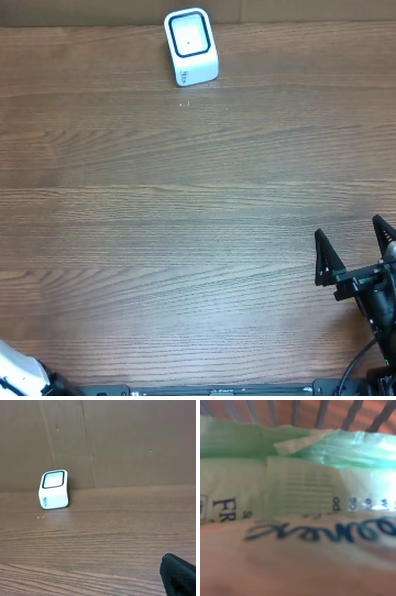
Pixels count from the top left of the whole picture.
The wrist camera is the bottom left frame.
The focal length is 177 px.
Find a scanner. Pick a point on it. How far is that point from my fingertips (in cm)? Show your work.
Where the fingertips would meet: at (77, 562), depth ≈ 9.5 cm
Scanner: at (54, 489), depth ≈ 54.4 cm
Ahead = object depth - fingertip depth = 54.4 - 9.5 = 44.9 cm
Right of the fingertips ≈ -7.1 cm
Down from the fingertips ≈ -5.8 cm
Distance = √(ahead² + right² + down²) = √(44.9² + (-7.1)² + (-5.8)²) = 45.8 cm
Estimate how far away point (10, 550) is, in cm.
41.2
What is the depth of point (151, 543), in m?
0.351
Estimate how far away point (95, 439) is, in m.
0.575
